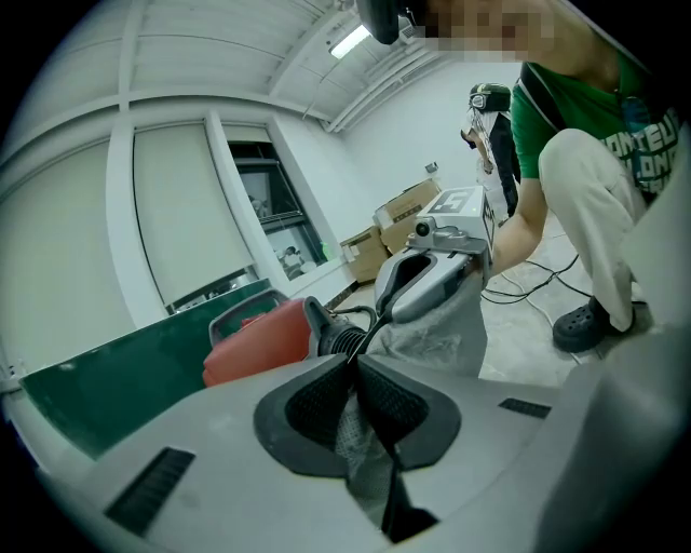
Where along the depth axis is the spot at <252, 259>, counting from the camera? I need it in feet. Just the number.
Answer:
4.2
Estimate the distance from the camera to the spot at <335, 123>. I need it in feet. Just the number.
Answer:
7.0
What's the distance to the spot at <219, 172> from the camera position? I need it in feet. Just the number.
Answer:
3.7
is the spot at <294, 215> more distant from the lens than the spot at <397, 218>
True or false?
Answer:
True.
Does the spot at <393, 245> sit beyond the 3.4 ft mark from the camera? True or false?
Answer:
True.
How far is the spot at <335, 123> located from the spot at <393, 245>? I need it in feet. Just the number.
Answer:
8.1
Give the depth of the spot at <322, 151> relative to the camera. I need it in feet. Just the number.
Answer:
6.7
